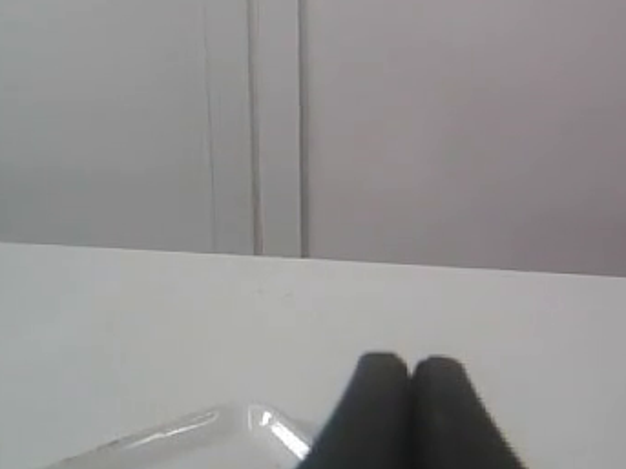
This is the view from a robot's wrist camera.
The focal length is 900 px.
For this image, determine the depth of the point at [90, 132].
Its depth is about 119.9 cm.
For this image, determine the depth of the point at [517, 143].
Its depth is about 104.9 cm.
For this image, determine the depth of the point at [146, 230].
Its depth is about 123.0 cm.
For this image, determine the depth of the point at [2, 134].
Its depth is about 123.3 cm.
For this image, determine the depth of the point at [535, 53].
Its depth is about 100.7 cm.
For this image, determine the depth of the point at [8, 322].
Its depth is about 68.7 cm.
